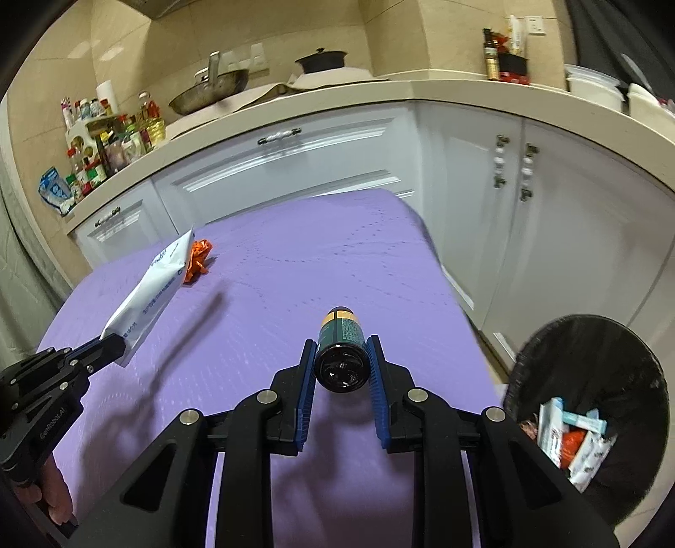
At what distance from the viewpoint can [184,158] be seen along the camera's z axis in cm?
55.1

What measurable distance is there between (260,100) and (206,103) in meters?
0.254

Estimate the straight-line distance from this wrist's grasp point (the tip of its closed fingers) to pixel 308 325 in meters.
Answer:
0.074

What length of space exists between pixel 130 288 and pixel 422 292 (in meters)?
0.413

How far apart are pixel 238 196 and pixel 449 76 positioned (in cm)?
79.8

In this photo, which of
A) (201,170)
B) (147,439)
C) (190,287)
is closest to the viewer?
(147,439)

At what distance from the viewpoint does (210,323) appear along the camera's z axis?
0.220 meters

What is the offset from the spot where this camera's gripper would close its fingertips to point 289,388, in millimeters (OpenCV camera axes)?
(-20, 0, -45)

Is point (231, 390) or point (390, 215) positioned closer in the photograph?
point (231, 390)

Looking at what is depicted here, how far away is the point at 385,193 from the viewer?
1.176ft

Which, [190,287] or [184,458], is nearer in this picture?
[184,458]

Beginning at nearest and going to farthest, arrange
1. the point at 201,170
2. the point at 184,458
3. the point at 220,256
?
the point at 184,458
the point at 220,256
the point at 201,170

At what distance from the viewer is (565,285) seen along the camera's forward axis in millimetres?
362

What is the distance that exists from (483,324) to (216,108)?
108.4 centimetres

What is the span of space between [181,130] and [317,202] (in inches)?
25.20

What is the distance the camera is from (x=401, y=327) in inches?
7.15

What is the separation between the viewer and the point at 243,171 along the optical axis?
0.635 m

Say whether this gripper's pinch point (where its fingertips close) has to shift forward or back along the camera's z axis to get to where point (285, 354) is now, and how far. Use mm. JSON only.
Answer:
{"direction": "forward", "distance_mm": 51}

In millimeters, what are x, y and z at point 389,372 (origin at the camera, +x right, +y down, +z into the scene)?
(18, 33, 92)

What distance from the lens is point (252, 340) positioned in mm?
196

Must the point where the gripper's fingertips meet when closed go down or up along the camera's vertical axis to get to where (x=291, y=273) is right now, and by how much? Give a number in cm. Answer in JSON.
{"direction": "up", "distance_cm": 4.6}

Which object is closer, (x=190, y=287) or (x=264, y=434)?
(x=264, y=434)

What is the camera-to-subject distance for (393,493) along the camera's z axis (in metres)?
0.100

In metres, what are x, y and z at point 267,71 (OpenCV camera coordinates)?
(-0.337, -0.958, 0.838)

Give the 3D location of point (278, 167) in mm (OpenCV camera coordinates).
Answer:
(-178, -323, 657)

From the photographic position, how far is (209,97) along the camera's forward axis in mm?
601

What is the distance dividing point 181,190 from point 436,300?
0.734 m
